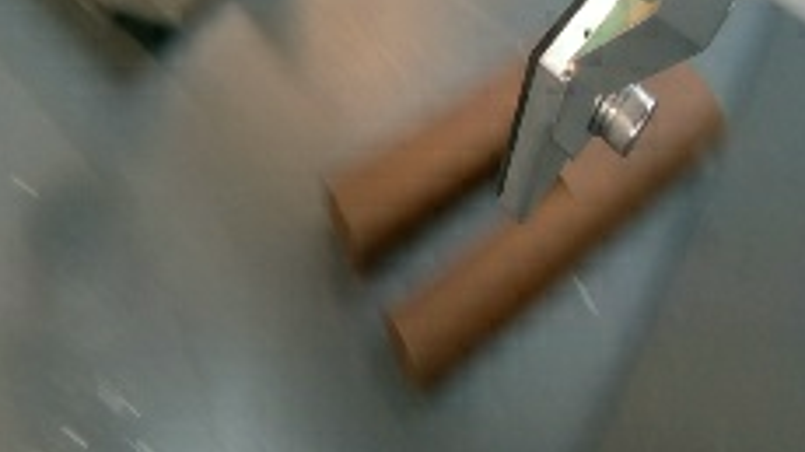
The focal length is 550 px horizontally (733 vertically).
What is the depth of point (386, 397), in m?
0.19
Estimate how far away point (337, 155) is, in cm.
22.6
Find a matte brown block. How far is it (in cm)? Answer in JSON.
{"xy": [509, 271], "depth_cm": 18.5}
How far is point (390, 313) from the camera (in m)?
0.18
